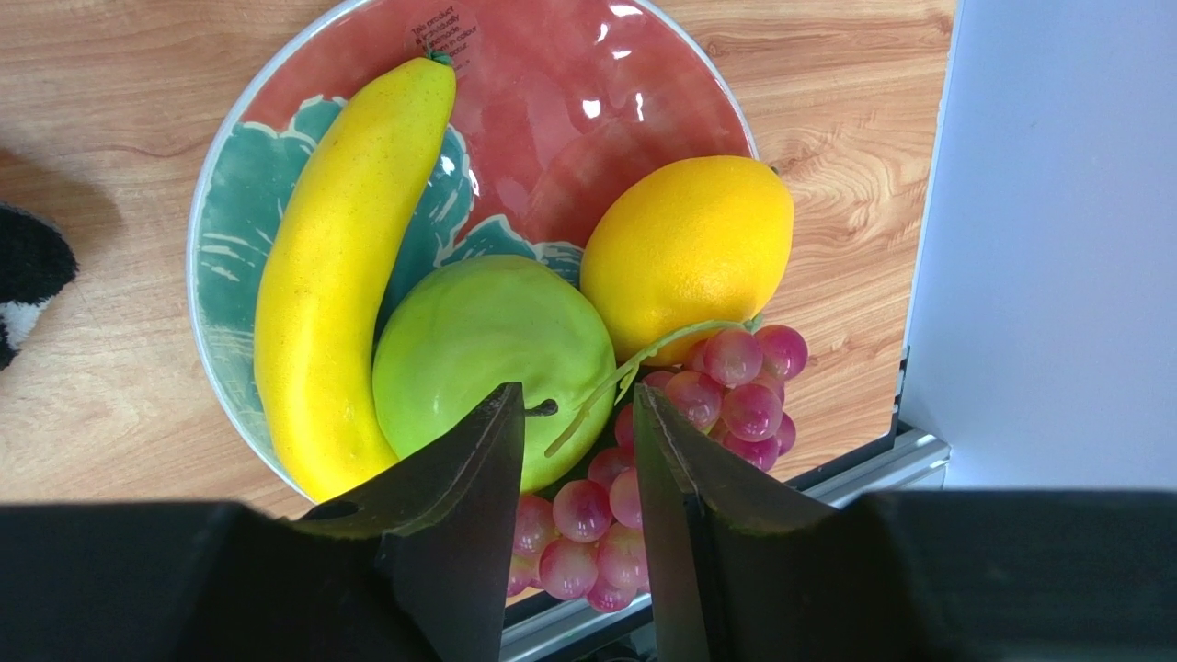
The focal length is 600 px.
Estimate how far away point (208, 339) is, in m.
0.179
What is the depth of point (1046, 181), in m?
0.340
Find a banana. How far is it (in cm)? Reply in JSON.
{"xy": [338, 262], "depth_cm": 16.1}
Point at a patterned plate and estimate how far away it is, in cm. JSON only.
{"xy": [553, 97], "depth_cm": 21.0}
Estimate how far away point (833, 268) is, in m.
0.324
